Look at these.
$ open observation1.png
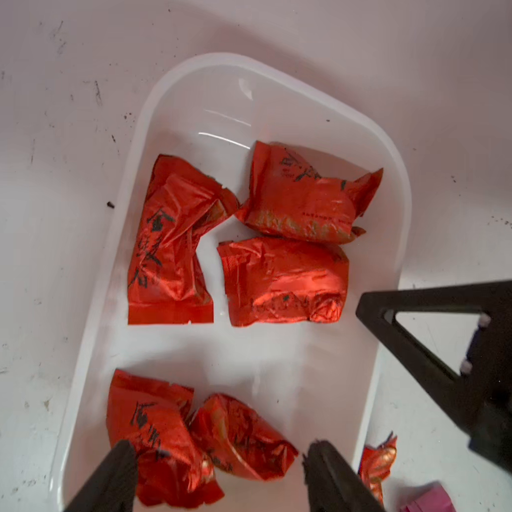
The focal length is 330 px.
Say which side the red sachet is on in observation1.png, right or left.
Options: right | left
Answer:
left
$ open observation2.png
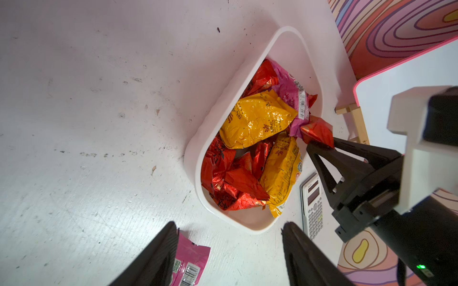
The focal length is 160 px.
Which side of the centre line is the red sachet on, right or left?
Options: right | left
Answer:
right
